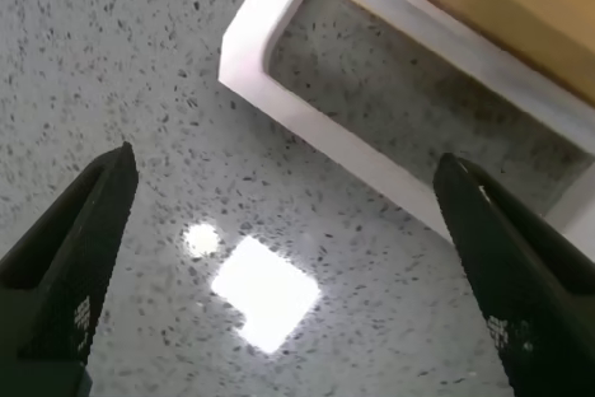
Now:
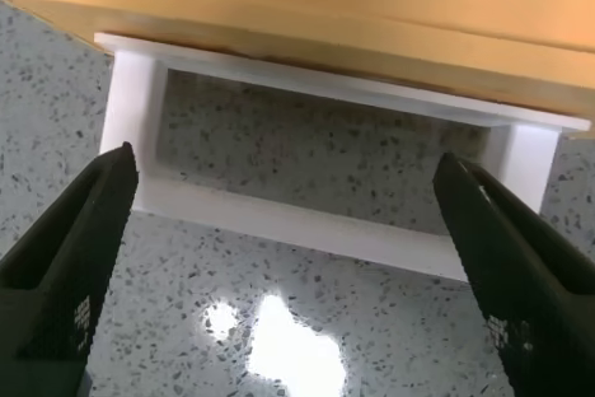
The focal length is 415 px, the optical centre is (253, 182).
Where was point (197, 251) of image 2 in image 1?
[262, 158]
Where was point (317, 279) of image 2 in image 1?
[358, 228]
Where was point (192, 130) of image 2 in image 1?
[304, 45]
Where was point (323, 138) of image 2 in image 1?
[423, 104]
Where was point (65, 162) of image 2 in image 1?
[172, 27]
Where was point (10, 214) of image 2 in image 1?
[103, 55]
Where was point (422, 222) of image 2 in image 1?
hidden
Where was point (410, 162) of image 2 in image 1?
[493, 159]
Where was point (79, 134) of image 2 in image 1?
[196, 5]
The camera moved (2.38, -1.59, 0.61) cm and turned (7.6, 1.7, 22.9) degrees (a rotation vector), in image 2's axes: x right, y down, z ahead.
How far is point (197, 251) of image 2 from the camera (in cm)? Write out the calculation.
In image 1: (262, 158)
Lens distortion: small
Without the rotation = (262, 158) rotated by (-7.6, -1.7, -22.9) degrees = (251, 212)
Disparity in x = 251 - 197 = 54 px
Pixels from centre = 251 - 253 = -2 px
Depth = (focal length · move right - pixels from centre · move ahead) / disparity = (415 · 2.38 - (-2) · 0.61) / 54 = (987.7 - (-1.22)) / 54 = 988.92 / 54 = 18.3 cm
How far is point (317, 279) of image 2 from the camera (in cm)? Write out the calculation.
In image 1: (358, 228)
Lens distortion: small
Without the rotation = (358, 228) rotated by (-7.6, -1.7, -22.9) degrees = (368, 240)
Disparity in x = 368 - 317 = 51 px
Pixels from centre = 368 - 253 = 115 px
Depth = (focal length · move right - pixels from centre · move ahead) / disparity = (415 · 2.38 - 115 · 0.61) / 51 = (987.7 - 70.15) / 51 = 917.55 / 51 = 18.0 cm
